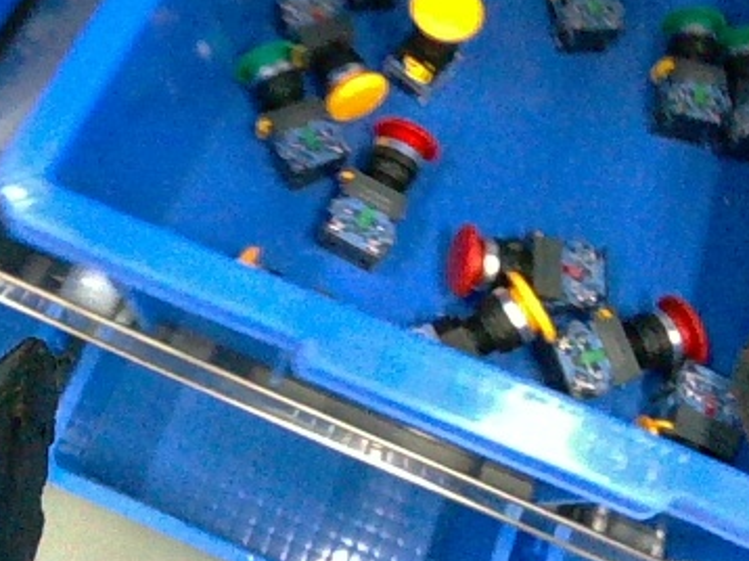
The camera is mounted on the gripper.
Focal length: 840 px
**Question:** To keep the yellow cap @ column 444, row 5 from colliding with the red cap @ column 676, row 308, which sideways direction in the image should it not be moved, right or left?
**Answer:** right

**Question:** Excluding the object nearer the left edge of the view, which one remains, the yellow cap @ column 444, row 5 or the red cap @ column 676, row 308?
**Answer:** the red cap

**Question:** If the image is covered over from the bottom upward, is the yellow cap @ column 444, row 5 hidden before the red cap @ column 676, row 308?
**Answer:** no

